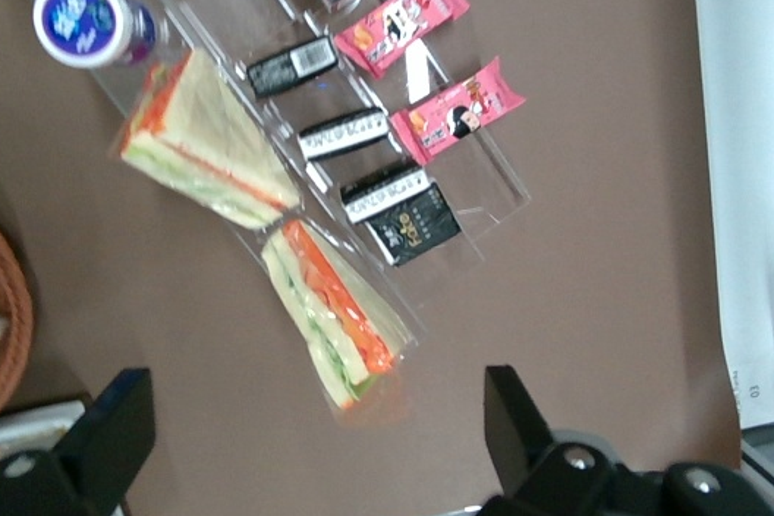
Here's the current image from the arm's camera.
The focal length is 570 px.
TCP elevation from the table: 45 cm
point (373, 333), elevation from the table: 23 cm
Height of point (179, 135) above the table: 26 cm
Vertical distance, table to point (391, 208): 13 cm
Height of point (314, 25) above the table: 2 cm
